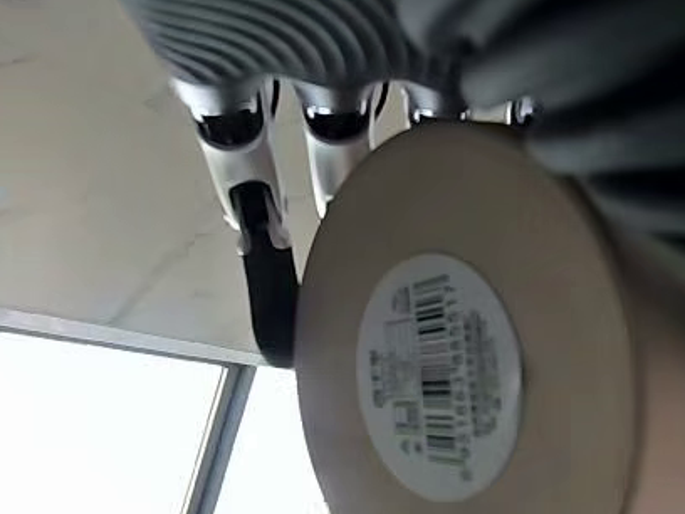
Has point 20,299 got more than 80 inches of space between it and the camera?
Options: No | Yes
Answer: No
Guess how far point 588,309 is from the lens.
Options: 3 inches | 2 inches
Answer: 3 inches
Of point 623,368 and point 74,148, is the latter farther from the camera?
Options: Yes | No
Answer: Yes
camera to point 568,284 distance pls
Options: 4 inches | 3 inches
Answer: 3 inches
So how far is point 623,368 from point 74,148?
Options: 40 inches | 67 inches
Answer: 67 inches
